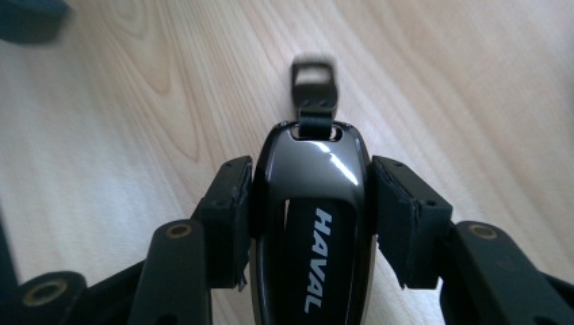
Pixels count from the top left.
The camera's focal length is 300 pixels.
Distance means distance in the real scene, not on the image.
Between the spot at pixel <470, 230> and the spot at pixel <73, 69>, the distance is 19.2cm.
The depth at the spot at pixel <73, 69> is 15.7cm.
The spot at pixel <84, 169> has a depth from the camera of 14.7cm.
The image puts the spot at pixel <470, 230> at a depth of 6.6cm.
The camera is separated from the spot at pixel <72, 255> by 14.0cm.
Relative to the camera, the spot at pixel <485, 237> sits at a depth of 6.5cm.
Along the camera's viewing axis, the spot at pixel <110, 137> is 14.9cm out.
